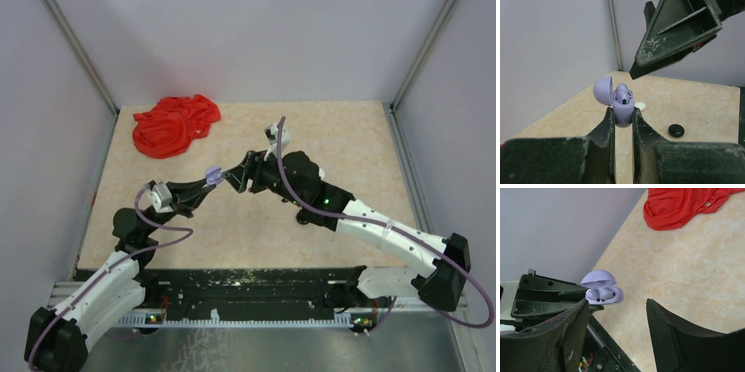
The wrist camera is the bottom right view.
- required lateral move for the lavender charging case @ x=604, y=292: Left.
